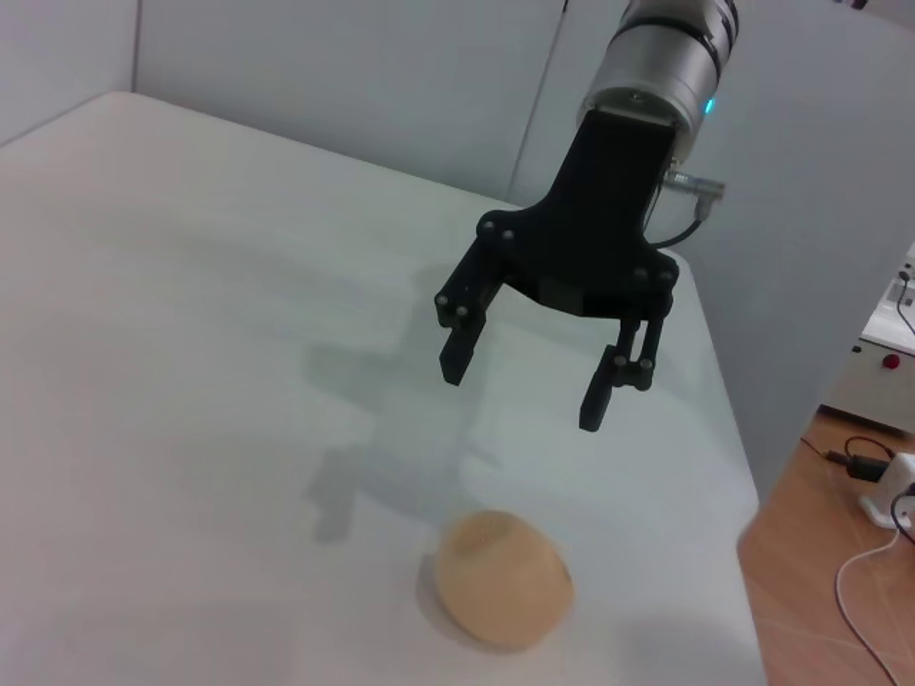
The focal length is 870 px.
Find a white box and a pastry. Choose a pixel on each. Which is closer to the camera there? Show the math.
White box: pixel (892, 358), depth ≈ 187.7 cm
Pastry: pixel (503, 579), depth ≈ 38.5 cm
Comparison: 38.5 < 187.7
Closer: pastry
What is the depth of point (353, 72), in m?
0.846
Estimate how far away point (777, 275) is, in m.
0.920
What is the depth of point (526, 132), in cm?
85.5
